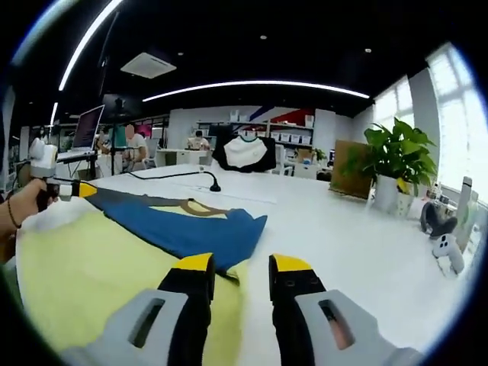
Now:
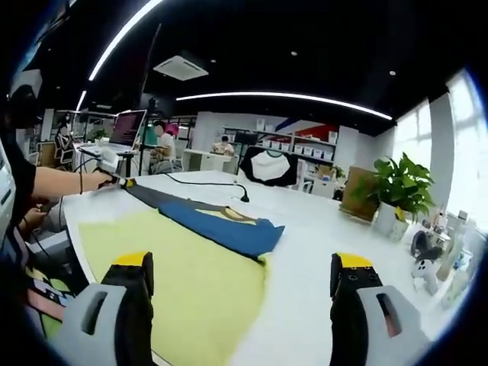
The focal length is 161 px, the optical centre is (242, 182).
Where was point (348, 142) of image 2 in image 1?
[326, 125]
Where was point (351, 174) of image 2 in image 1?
[337, 149]
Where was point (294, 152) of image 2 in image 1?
[271, 138]
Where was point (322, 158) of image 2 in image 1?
[300, 143]
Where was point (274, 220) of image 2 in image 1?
[251, 210]
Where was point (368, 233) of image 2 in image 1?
[366, 213]
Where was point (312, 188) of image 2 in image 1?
[293, 173]
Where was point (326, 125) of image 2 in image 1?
[302, 109]
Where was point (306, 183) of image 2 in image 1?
[287, 168]
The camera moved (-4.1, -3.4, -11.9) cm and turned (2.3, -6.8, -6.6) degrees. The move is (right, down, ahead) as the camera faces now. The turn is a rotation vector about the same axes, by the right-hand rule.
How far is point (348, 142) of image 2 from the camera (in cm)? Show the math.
Match in image 1: (326, 125)
Lens distortion: too large to triangulate
Depth by eye ≈ 423.0 cm
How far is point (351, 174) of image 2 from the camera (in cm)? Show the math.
Match in image 1: (337, 149)
Lens distortion: too large to triangulate
Depth by eye ≈ 74.2 cm
